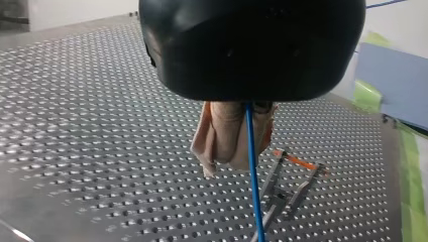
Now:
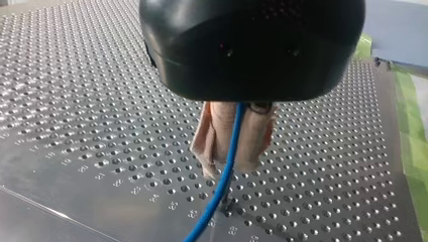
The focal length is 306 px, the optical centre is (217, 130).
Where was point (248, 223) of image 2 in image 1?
out of view
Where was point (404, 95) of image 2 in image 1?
[408, 159]
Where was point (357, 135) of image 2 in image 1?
[364, 204]
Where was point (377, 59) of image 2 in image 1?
[384, 116]
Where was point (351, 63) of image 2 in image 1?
[360, 115]
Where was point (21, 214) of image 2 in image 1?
out of view
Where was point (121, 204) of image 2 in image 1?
out of view
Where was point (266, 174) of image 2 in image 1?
out of view
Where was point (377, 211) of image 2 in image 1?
out of view
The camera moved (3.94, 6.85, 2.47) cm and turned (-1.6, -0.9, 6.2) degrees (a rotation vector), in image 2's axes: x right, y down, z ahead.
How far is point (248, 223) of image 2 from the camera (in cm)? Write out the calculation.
In image 1: out of view, so can't triangulate
Estimated depth ~ 28.7 cm
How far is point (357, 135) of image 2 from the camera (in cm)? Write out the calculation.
In image 1: (364, 204)
Lens distortion: small
Without the rotation = (364, 204) rotated by (1.6, 0.9, -6.2) degrees = (376, 179)
Disparity in y = 179 - 135 = 44 px
Pixels from centre = 179 - 130 = 49 px
Depth = (focal length * move down - pixels from centre * move ahead) / disparity = (306 * 6.85 - 49 * 2.47) / 44 = (2096.1 - 121.03) / 44 = 1975.07 / 44 = 44.9 cm
